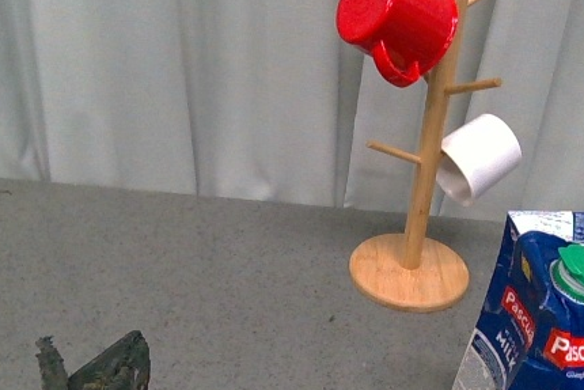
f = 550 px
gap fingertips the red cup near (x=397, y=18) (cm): 35.5
